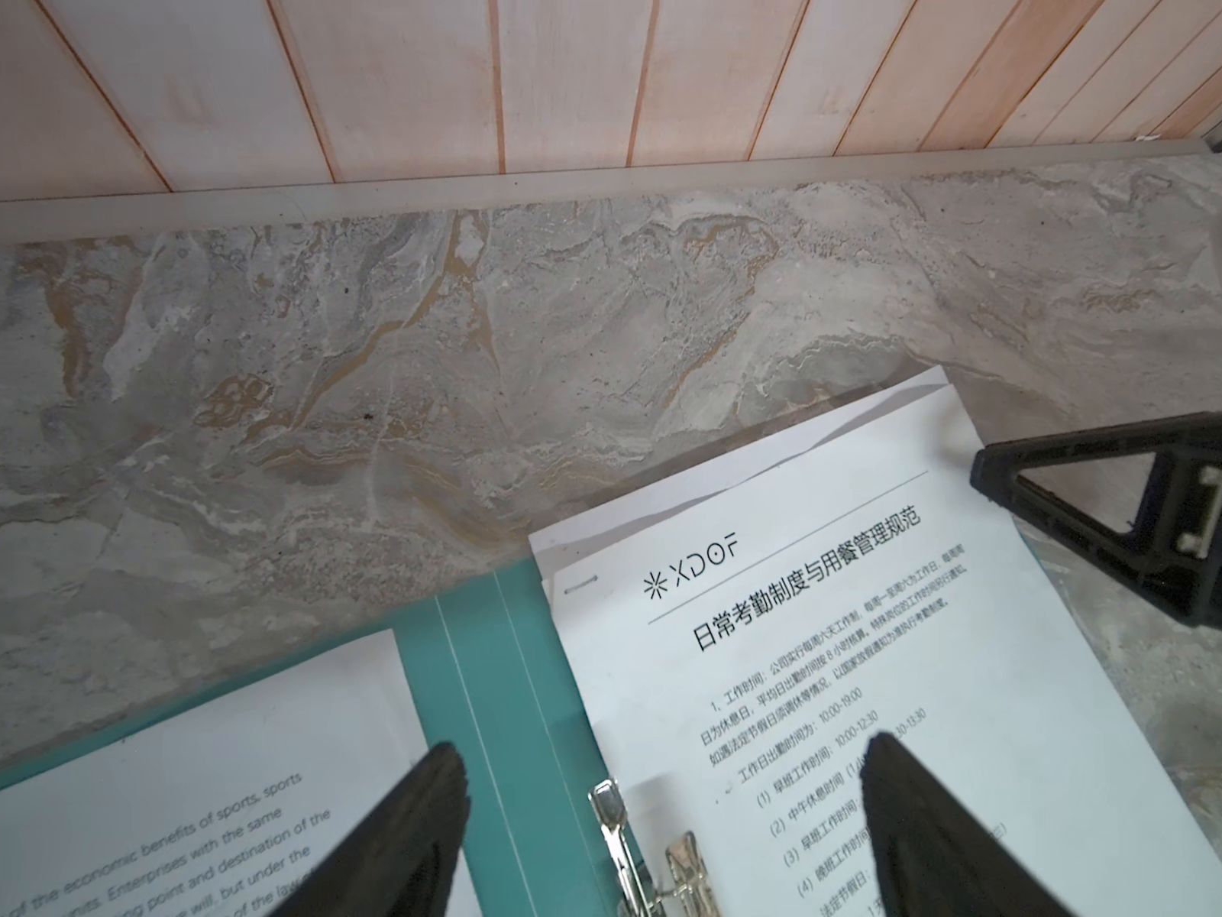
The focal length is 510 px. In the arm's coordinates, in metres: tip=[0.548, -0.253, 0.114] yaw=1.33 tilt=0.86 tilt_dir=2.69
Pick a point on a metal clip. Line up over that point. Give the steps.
Metal clip: at (609, 804)
Where the gripper would land: (597, 731)
Offset right in the image ≈ 0.006 m
Offset up in the image ≈ -0.021 m
Image right, in the arm's axes = (cos(yaw), sin(yaw)) = (cos(1.33), sin(1.33)) = (0.238, 0.971)
Image up, in the arm's axes = (-sin(yaw), cos(yaw)) = (-0.971, 0.238)
Move = offset right × image right + offset up × image up = 0.006 × (0.238, 0.971) + (-0.021) × (-0.971, 0.238) = (0.022, 0.001) m
New position = tip + move = (0.548, -0.253) + (0.022, 0.001) = (0.570, -0.252) m
Length of the move = √(0.022² + 0.001²) = 0.022 m
Lined up before moving (within 0.02 m)? 0.022 ≥ 0.02, so no
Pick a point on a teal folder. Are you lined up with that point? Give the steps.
Teal folder: at (496, 698)
Where the gripper would land: (597, 731)
Offset right in the image ≈ -0.033 m
Offset up in the image ≈ 0.010 m
Image right, in the arm's axes = (cos(yaw), sin(yaw)) = (cos(1.33), sin(1.33)) = (0.238, 0.971)
Image up, in the arm's axes = (-sin(yaw), cos(yaw)) = (-0.971, 0.238)
Move = offset right × image right + offset up × image up = -0.033 × (0.238, 0.971) + 0.010 × (-0.971, 0.238) = (-0.018, -0.030) m
New position = tip + move = (0.548, -0.253) + (-0.018, -0.030) = (0.530, -0.283) m
Length of the move = √((-0.018)² + (-0.030)²) = 0.035 m
Lined up (within 0.02 m)? 0.035 ≥ 0.02, so no
